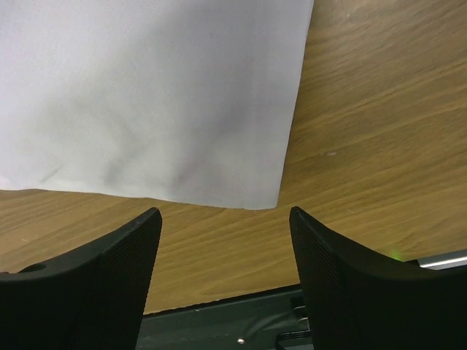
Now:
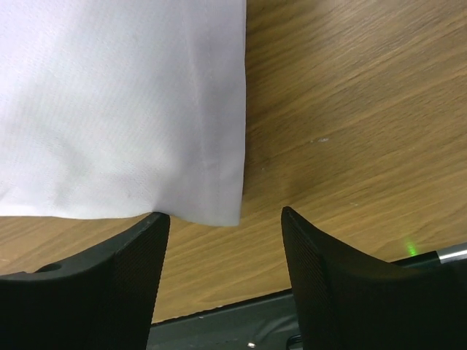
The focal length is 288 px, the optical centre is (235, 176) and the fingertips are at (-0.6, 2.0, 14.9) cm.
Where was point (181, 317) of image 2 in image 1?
[178, 308]
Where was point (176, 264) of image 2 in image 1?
[184, 255]
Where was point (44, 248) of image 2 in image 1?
[64, 232]
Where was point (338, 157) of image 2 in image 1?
[342, 169]
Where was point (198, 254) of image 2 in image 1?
[206, 247]
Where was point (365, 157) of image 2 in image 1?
[365, 171]
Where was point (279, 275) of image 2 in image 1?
[277, 273]
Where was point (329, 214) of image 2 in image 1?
[328, 219]
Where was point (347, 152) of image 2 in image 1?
[350, 166]
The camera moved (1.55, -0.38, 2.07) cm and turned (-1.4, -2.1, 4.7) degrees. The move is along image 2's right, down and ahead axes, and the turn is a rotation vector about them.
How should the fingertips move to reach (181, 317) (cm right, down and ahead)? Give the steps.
Same point in image 1: (178, 308)
Lens distortion: small
Corrected for the turn = (178, 308) rotated by (1.4, 2.1, -4.7) degrees = (200, 303)
Shift in x = 200 − 181 = 19 px
Pixels from centre = 200 − 235 = -35 px
Depth = (focal length × move right − pixels from centre × move ahead) ÷ shift = (288 × 1.55 − (-35) × 2.07) ÷ 19 = (446.4 − (-72.45)) ÷ 19 = 518.85 ÷ 19 = 27.3 cm
Right of the camera ≈ -5.2 cm
Down from the camera ≈ 13.5 cm
Offset = (right, down, depth) − fingertips = (-5.2, 13.5, 27.3) − (-0.6, 2.0, 14.9) = (-4.6, 11.5, 12.4) cm
Between the fingers? no
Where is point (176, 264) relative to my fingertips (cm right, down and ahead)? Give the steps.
Same point in image 1: (184, 255)
Lens distortion: small
Corrected for the turn = (184, 255) rotated by (1.4, 2.1, -4.7) degrees = (201, 251)
Shift in x = 201 − 176 = 25 px
Pixels from centre = 201 − 235 = -34 px
Depth = (focal length × move right − pixels from centre × move ahead) ÷ shift = (288 × 1.55 − (-34) × 2.07) ÷ 25 = (446.4 − (-70.38)) ÷ 25 = 516.78 ÷ 25 = 20.7 cm
Right of the camera = (x − centre x) × depth ÷ focal length = (176 − 235) × 20.7 ÷ 288 = -4.2 cm
Down from the camera = (y − centre y) × depth ÷ focal length = (264 − 176) × 20.7 ÷ 288 = 6.3 cm
Offset = (right, down, depth) − fingertips = (-4.2, 6.3, 20.7) − (-0.6, 2.0, 14.9) = (-3.6, 4.3, 5.8) cm
Between the fingers? no
